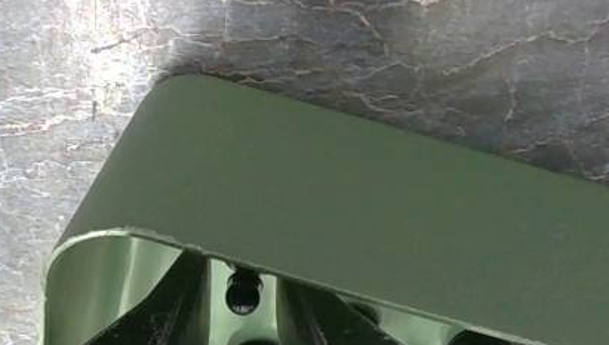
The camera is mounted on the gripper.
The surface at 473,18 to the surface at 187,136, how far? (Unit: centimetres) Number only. 6.3
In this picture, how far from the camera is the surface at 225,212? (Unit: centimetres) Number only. 9.8
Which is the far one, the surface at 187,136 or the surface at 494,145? surface at 494,145
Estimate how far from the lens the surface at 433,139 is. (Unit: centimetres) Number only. 14.1
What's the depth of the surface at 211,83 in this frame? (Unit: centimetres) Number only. 13.4
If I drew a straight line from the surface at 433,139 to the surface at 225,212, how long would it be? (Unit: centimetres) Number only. 6.0
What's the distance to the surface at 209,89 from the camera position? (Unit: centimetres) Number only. 13.1
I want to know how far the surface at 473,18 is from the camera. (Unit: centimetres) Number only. 13.2
